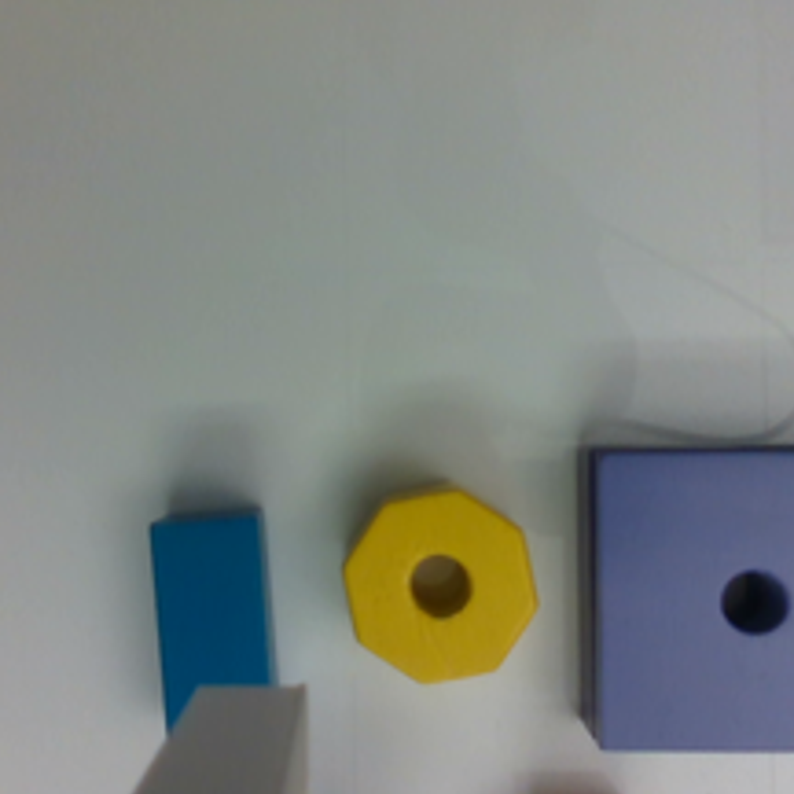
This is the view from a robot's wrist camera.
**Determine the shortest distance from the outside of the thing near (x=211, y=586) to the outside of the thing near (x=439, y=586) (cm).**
2.1

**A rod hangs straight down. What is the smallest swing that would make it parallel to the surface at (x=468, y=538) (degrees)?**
89

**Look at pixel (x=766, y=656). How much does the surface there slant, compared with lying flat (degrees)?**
0

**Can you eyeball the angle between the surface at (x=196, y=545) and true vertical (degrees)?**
88

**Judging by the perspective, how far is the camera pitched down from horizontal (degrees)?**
89

